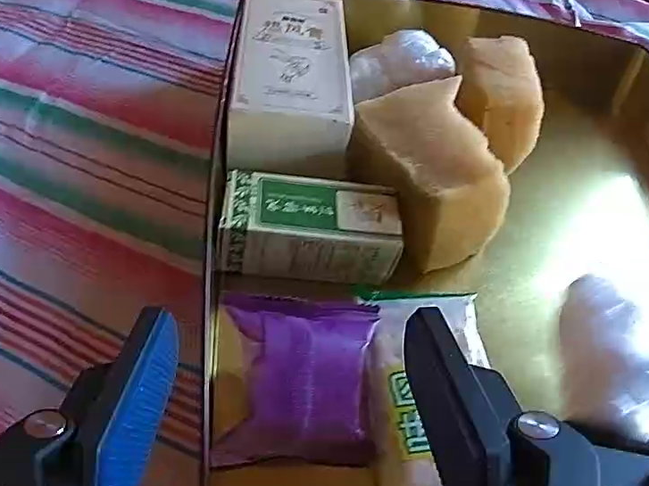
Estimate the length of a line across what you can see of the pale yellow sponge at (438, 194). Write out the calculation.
Real size ≈ 8.1 cm
Endpoints: (389, 93), (469, 256)
Size in pixels = √((469 − 389)² + (256 − 93)²) = 182 px
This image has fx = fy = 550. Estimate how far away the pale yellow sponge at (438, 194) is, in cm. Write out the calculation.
Distance = focal length × real size / size in pixels = 550 × 8.1 / 182 = 24.5 cm
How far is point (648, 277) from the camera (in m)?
0.249
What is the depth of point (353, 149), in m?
0.248
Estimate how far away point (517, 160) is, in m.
0.260
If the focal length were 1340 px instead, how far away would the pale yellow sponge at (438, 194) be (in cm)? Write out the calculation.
Distance = focal length × real size / size in pixels = 1340 × 8.1 / 182 = 59.6 cm
